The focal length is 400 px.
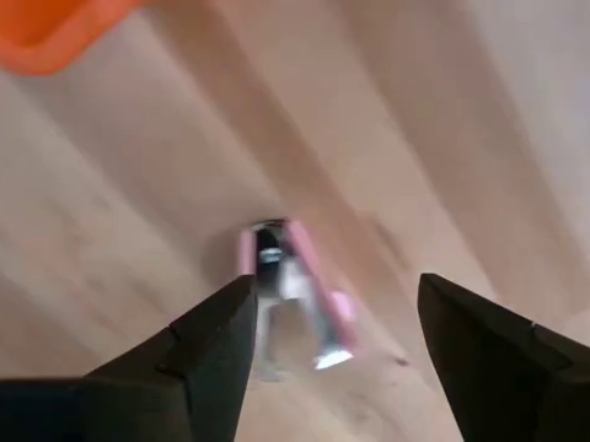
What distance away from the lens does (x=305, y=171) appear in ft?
0.419

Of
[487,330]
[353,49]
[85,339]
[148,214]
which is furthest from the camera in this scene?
[85,339]

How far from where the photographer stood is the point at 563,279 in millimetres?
146

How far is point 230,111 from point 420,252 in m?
0.081

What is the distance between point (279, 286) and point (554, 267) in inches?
4.01

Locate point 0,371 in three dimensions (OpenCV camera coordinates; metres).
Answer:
(-0.119, 0.061, 0.163)

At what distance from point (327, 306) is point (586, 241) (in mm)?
96

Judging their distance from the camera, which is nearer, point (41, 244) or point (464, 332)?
point (464, 332)

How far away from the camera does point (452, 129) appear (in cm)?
12.2

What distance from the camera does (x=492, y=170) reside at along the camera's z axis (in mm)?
128

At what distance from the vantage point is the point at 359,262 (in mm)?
142

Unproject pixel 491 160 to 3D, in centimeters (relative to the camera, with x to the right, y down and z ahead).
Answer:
(6.3, -2.0, 12.7)

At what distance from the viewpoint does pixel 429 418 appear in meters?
0.179

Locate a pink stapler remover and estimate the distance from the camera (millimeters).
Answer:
(298, 295), 134 millimeters

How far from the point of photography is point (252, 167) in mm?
127

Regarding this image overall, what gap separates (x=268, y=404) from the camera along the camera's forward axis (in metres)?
0.174

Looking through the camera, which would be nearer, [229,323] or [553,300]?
[229,323]

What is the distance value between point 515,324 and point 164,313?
12.1 cm
